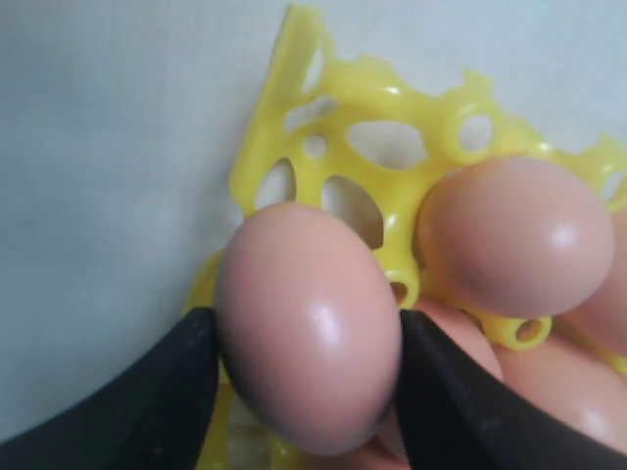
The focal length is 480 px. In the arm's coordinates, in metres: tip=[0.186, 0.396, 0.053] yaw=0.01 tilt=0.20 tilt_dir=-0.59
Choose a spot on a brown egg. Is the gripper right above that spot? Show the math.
Brown egg: pixel (308, 318)
Where the gripper would land: (309, 343)
Gap right in the image: about -0.004 m
Gap up in the image: about 0.022 m
Image right, in the arm's axes = (cos(yaw), sin(yaw)) = (cos(0.01), sin(0.01)) = (1.000, 0.010)
Image up, in the arm's axes = (-sin(yaw), cos(yaw)) = (-0.010, 1.000)
Move = gap right * image right + gap up * image up = -0.004 * (1.000, 0.010) + 0.022 * (-0.010, 1.000) = (-0.004, 0.022) m
Goal = tip + move = (0.186, 0.396) + (-0.004, 0.022) = (0.182, 0.418) m
Length of the move = sqrt((-0.004)^2 + 0.022^2) = 0.022 m
Lined up (within 0.02 m)? 0.022 >= 0.02, so no
